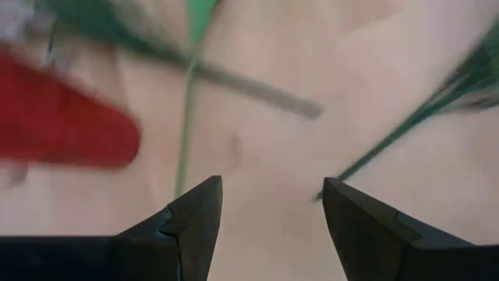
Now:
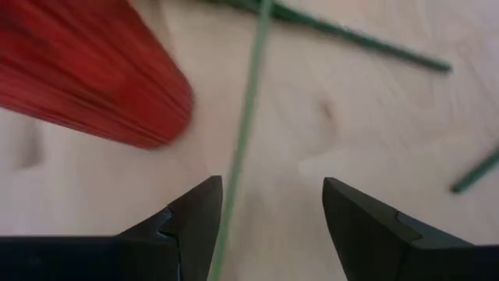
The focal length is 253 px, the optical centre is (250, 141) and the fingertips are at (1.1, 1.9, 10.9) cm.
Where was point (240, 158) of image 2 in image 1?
[182, 179]
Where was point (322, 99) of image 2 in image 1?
[236, 135]
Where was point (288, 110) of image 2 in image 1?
[212, 143]
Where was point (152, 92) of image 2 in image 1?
[108, 128]
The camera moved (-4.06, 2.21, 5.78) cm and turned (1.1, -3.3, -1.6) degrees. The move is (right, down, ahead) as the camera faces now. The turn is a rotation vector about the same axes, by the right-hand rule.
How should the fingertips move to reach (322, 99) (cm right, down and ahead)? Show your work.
Same point in image 1: (236, 135)
Lens distortion: small
With the camera's turn undone = (236, 135) rotated by (-1.1, 3.3, 1.6) degrees = (251, 140)
Parallax in x = 251 - 322 = -71 px
Pixels from centre = 251 - 250 = 1 px
Depth = (focal length · move right - pixels from centre · move ahead) / parallax = (253 · (-4.06) - 1 · 5.78) / (-71) = (-1027.18 - 5.78) / (-71) = -1032.96 / (-71) = 14.5 cm
Right of the camera = (x - centre x) · depth / focal length = (322 - 250) · 14.5 / 253 = 4.1 cm
Down from the camera = (y - centre y) · depth / focal length = (99 - 141) · 14.5 / 253 = -2.4 cm
From the fingertips = (right, down, depth) - fingertips = (4.1, -2.4, 14.5) - (1.1, 1.9, 10.9) = (3.0, -4.3, 3.6) cm
Between the fingers? no
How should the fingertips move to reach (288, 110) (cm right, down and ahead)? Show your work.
Same point in image 1: (212, 143)
Lens distortion: small
With the camera's turn undone = (212, 143) rotated by (-1.1, 3.3, 1.6) degrees = (227, 147)
Parallax in x = 227 - 288 = -61 px
Pixels from centre = 227 - 250 = -23 px
Depth = (focal length · move right - pixels from centre · move ahead) / parallax = (253 · (-4.06) - (-23) · 5.78) / (-61) = (-1027.18 - (-132.94)) / (-61) = -894.24 / (-61) = 14.7 cm
Right of the camera = (x - centre x) · depth / focal length = (288 - 250) · 14.7 / 253 = 2.2 cm
Down from the camera = (y - centre y) · depth / focal length = (110 - 141) · 14.7 / 253 = -1.8 cm
From the fingertips = (right, down, depth) - fingertips = (2.2, -1.8, 14.7) - (1.1, 1.9, 10.9) = (1.1, -3.7, 3.8) cm
Between the fingers? no
